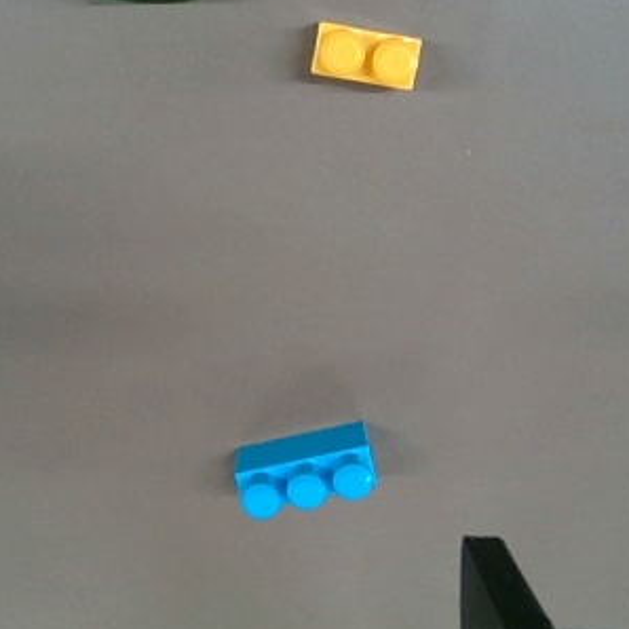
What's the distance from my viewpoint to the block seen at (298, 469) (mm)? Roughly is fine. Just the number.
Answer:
555
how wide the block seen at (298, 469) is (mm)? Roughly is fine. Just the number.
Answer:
50
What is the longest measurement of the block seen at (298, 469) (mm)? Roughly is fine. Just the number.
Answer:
95
